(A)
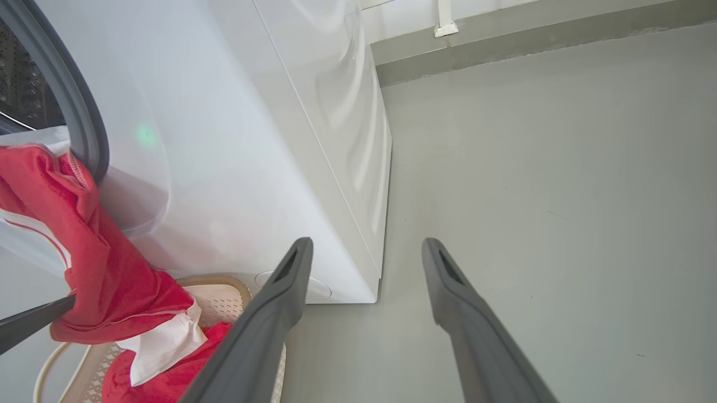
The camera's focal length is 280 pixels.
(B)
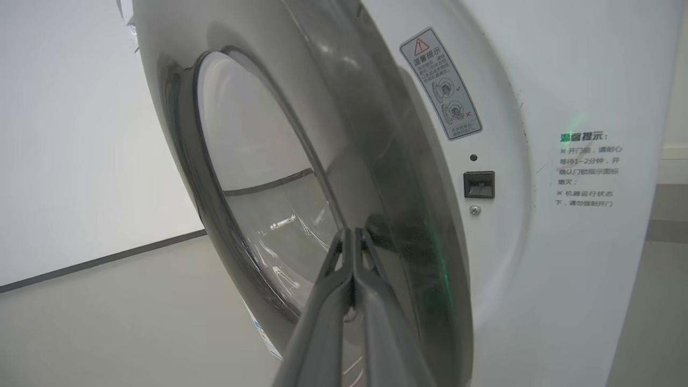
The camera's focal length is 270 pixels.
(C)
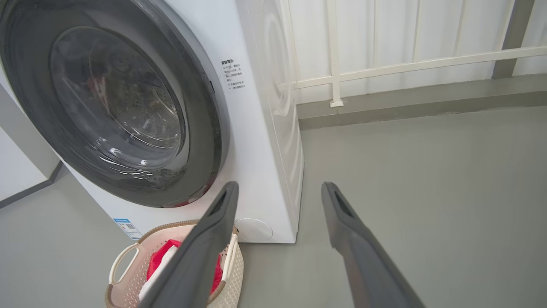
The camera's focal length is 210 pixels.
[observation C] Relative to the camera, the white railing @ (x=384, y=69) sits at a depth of forty-two inches.
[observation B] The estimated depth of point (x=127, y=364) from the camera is twenty-eight inches.
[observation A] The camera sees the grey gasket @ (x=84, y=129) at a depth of nine inches.
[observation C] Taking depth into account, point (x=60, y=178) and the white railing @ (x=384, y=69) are eighty-four inches apart.
